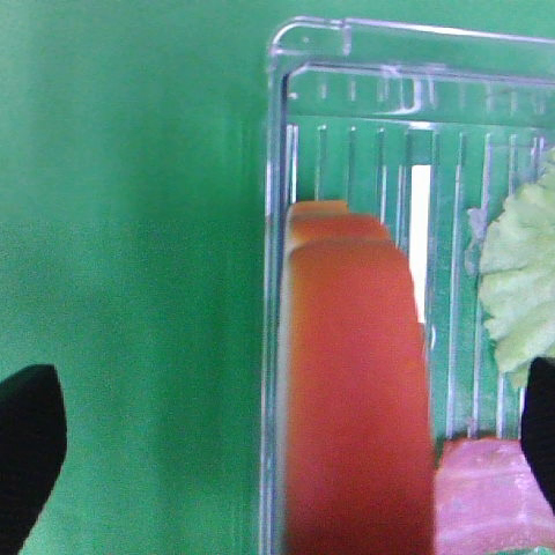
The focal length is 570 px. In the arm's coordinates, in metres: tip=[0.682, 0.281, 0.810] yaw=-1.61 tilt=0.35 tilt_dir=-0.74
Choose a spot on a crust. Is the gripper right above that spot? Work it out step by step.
Crust: pixel (355, 382)
Spot straight below the gripper: (293, 402)
Offset right in the picture ≈ -0.003 m
Offset up in the picture ≈ 0.018 m
Picture right, in the arm's axes = (cos(yaw), sin(yaw)) = (cos(-1.61), sin(-1.61)) = (-0.039, -0.999)
Picture up, in the arm's axes = (-sin(yaw), cos(yaw)) = (0.999, -0.039)
Move = offset right × picture right + offset up × picture up = -0.003 × (-0.039, -0.999) + 0.018 × (0.999, -0.039) = (0.018, 0.002) m
Goal = tip + move = (0.682, 0.281) + (0.018, 0.002) = (0.700, 0.283) m
Distance to move = √(0.018² + 0.002²) = 0.018 m
Lined up (within 0.02 m)? 0.018 < 0.02, so yes
